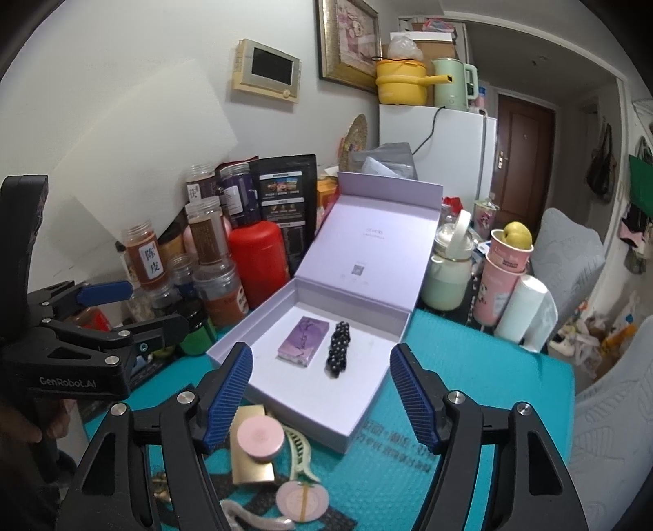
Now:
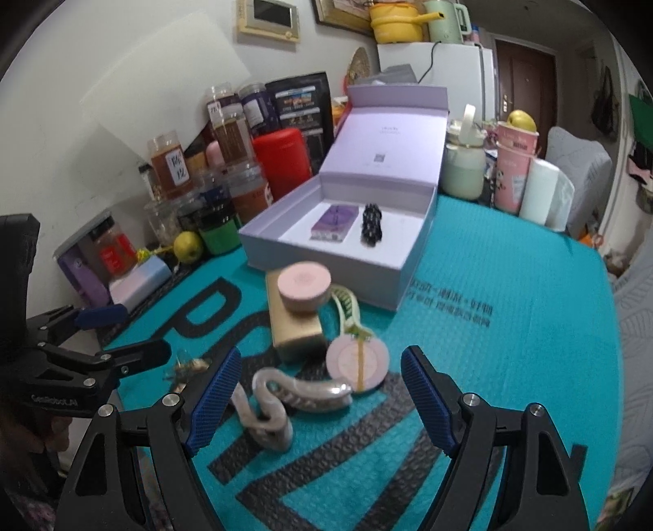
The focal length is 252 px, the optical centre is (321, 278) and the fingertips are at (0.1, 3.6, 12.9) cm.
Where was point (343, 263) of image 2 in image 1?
[299, 417]
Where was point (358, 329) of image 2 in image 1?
[305, 476]
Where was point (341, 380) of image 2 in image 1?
[286, 514]
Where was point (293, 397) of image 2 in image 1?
[247, 521]
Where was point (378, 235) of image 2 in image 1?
[342, 366]
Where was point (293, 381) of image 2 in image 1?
[248, 513]
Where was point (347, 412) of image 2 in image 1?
out of view
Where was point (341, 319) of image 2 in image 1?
[293, 459]
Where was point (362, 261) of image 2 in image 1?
[316, 422]
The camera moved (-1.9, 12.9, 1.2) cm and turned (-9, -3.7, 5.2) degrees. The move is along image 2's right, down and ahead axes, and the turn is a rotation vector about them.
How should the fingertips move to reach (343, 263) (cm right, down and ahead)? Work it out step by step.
In image 1: (299, 417)
Lens distortion: too large to triangulate
Estimated depth: about 25.9 cm
Right of the camera = (x - centre x) * depth / focal length = (343 - 321) * 25.9 / 252 = 2.3 cm
Down from the camera = (y - centre y) * depth / focal length = (263 - 278) * 25.9 / 252 = -1.5 cm
From the fingertips = (right, down, depth) - fingertips = (2.3, -1.5, 25.9) - (0.1, 3.6, 12.9) = (2.2, -5.1, 13.0) cm
If I closed now, would that point be between the fingertips? no
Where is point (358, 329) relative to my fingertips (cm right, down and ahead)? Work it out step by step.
In image 1: (305, 476)
Lens distortion: too large to triangulate
Estimated depth: about 22.8 cm
Right of the camera = (x - centre x) * depth / focal length = (358 - 321) * 22.8 / 252 = 3.3 cm
Down from the camera = (y - centre y) * depth / focal length = (329 - 278) * 22.8 / 252 = 4.6 cm
From the fingertips = (right, down, depth) - fingertips = (3.3, 4.6, 22.8) - (0.1, 3.6, 12.9) = (3.2, 1.0, 9.9) cm
If I closed now, would that point be between the fingertips? no
